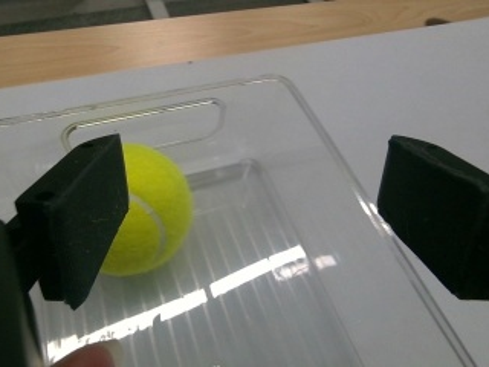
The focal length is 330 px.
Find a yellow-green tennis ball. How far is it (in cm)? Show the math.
Location: (155, 227)
Opposite edges: (142, 270), (162, 154)
Span in pixels = sqrt((162 - 142)^2 + (270 - 154)^2) = 118 px
Real span ≈ 5.6 cm
Depth = focal length * real span / span in pixels = 330 * 5.6 / 118 = 15.7 cm
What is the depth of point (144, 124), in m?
0.230
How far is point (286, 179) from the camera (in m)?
0.235
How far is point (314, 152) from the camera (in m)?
0.253
